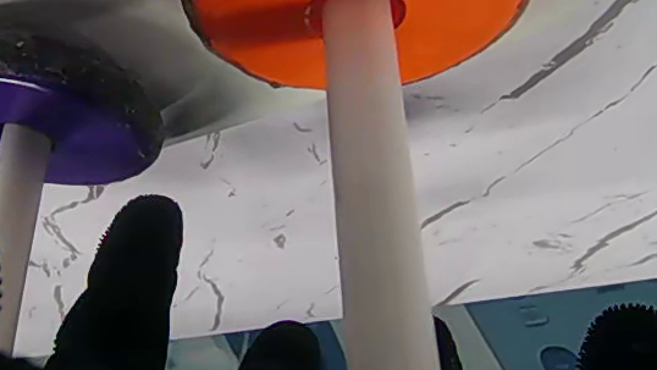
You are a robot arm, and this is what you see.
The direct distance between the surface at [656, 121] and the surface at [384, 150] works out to 4.7in.
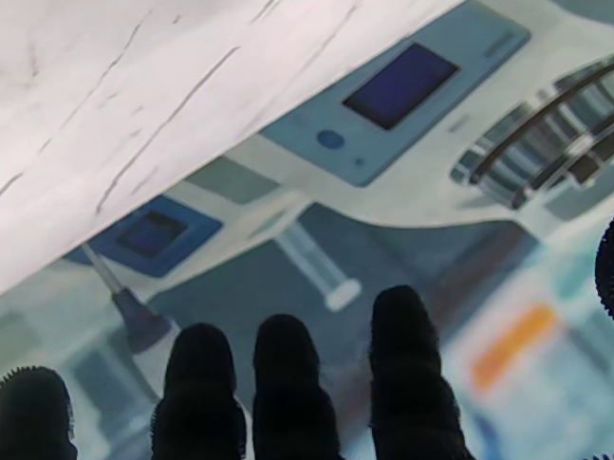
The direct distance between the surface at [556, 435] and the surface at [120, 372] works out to 15.9in.
